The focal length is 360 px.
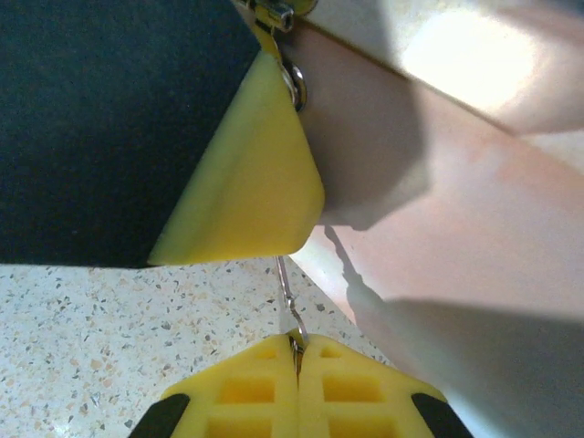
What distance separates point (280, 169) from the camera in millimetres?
66

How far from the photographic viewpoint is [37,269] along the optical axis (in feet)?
0.60

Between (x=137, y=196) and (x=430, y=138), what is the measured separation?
0.190ft

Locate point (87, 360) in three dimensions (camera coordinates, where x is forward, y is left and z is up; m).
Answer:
(0.156, 0.091, -0.061)

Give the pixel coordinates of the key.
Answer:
(286, 292)

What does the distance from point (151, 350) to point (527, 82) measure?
0.16 m

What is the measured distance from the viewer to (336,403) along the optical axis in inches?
2.40

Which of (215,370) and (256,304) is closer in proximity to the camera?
(215,370)

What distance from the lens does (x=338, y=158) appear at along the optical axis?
3.80 inches

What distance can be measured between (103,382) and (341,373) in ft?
0.41

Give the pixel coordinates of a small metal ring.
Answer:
[297, 87]

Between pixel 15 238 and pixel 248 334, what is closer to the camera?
pixel 15 238

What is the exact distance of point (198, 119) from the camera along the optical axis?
5.0 cm

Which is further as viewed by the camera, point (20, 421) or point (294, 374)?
point (20, 421)

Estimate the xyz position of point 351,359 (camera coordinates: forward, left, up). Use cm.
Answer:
(7.7, -1.3, -2.9)

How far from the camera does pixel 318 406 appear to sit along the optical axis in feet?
0.20

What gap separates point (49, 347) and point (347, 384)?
5.98 inches

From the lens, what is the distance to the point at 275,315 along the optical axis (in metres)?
0.16

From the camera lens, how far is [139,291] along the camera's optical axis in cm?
17.2
